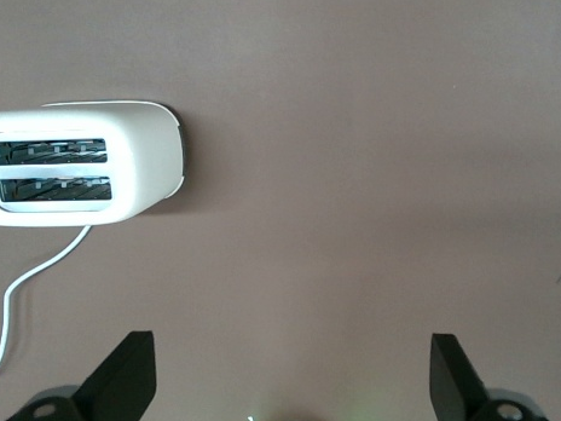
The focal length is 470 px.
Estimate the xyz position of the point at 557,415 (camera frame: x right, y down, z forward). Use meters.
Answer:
(0.429, 0.318, 0.703)

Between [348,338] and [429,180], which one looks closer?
[429,180]

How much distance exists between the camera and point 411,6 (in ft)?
1.898

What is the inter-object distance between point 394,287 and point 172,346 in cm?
35.5

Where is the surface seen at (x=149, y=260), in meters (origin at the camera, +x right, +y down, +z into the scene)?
(-0.193, 0.073, 0.720)

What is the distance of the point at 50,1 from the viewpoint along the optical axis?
2.095 feet

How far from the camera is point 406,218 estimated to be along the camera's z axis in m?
0.653

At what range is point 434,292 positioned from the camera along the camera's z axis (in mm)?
676

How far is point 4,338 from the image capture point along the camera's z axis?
0.776 metres

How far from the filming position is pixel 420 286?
26.63 inches

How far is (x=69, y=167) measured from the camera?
531 mm

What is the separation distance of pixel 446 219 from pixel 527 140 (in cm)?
15.3

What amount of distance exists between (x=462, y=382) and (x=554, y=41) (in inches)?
23.81

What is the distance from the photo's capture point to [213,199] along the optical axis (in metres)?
0.682

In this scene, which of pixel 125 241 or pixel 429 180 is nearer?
pixel 429 180

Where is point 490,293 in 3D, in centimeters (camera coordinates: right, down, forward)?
(30.6, 12.1, 66.5)

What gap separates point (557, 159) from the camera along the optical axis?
23.76 inches

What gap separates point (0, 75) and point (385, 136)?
0.541 m

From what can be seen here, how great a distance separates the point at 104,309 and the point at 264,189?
31.6 cm

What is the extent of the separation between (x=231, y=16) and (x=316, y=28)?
113 mm

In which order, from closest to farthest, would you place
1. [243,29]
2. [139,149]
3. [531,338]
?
[139,149]
[243,29]
[531,338]

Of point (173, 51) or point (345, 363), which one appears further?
point (345, 363)

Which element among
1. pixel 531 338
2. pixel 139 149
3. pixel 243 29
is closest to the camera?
pixel 139 149
